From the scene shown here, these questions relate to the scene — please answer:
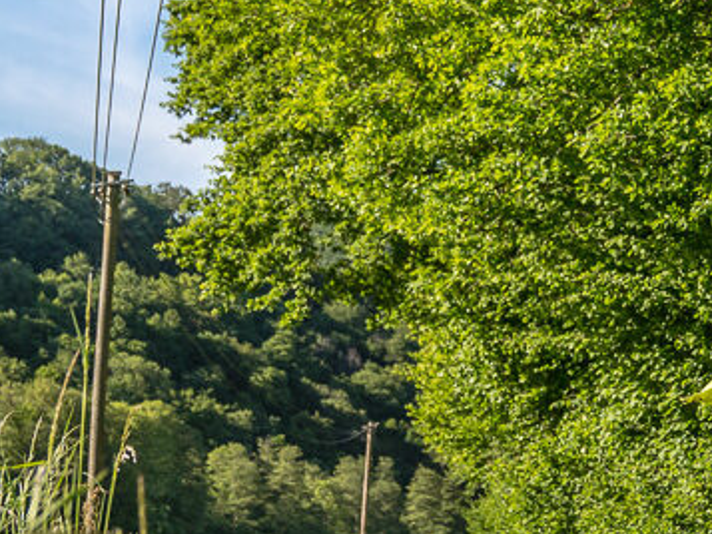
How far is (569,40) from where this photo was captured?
53.5ft

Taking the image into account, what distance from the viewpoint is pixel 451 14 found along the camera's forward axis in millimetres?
19896

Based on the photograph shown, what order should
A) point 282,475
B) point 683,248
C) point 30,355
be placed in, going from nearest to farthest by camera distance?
point 30,355
point 683,248
point 282,475

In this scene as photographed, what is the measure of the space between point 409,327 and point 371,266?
8.80 ft

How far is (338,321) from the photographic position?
175 feet

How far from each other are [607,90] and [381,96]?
609 cm

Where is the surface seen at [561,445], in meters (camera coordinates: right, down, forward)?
(2.10, 1.82, 20.03)

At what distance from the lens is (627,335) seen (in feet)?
56.9

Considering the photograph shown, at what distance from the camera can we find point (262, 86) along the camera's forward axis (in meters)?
26.4

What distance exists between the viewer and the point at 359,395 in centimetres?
6908

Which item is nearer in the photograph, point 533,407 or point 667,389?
point 667,389

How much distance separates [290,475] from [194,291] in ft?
147

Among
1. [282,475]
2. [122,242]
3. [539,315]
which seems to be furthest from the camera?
[282,475]

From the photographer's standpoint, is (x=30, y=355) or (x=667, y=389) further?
(x=667, y=389)

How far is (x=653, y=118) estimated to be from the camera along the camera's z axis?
49.2 feet

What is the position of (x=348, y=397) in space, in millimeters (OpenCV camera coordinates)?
(-191, 4165, 63428)

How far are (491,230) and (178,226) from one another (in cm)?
904

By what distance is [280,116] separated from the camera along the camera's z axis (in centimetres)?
2459

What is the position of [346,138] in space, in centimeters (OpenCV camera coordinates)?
(-9, -148, 2295)

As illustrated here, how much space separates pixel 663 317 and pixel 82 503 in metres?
14.4

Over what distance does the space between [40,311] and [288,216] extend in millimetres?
19838

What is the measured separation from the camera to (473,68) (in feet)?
66.3
